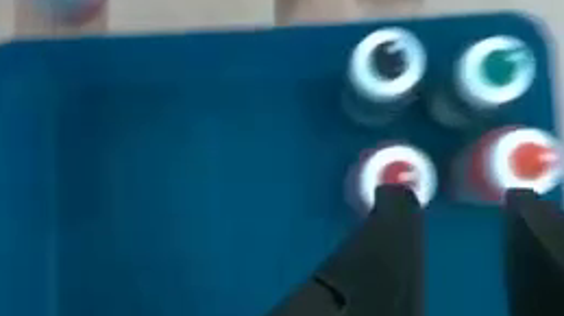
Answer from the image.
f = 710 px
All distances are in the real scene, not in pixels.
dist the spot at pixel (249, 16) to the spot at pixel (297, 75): 0.042m
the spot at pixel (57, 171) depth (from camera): 0.382m
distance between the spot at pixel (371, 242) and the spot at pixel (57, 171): 0.321m
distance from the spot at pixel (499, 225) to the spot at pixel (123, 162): 0.199m
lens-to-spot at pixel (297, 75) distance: 0.377m
